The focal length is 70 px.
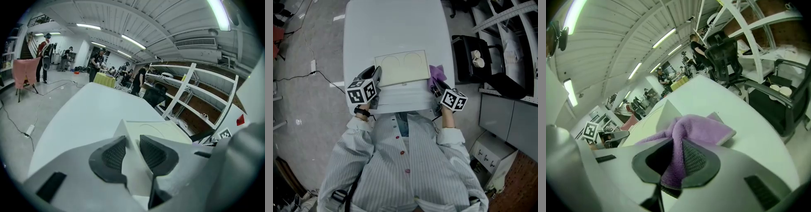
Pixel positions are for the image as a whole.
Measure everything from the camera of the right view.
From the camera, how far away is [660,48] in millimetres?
3478

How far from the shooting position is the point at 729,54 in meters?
0.69

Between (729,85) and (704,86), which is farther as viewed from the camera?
(729,85)

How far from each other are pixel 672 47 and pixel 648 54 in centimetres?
233.8

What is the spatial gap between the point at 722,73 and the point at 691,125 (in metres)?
1.32

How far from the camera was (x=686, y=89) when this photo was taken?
1.649 ft

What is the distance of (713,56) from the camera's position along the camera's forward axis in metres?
0.80

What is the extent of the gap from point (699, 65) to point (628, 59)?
12.853 feet

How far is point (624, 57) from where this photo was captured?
197.5 cm

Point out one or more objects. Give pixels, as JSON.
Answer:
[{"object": "purple cloth", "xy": [701, 130]}]

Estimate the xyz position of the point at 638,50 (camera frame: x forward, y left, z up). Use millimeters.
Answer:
(2294, 1898, 2583)

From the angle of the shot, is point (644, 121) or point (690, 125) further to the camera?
point (644, 121)

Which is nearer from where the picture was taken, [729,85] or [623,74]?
[729,85]

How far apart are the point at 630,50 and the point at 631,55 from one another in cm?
33.0

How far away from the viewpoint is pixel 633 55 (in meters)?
2.31

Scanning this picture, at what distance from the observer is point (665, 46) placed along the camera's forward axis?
355.8cm

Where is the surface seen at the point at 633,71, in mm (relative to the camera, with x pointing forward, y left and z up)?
(2907, 2417, 1849)

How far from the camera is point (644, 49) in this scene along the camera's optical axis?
2.57 meters
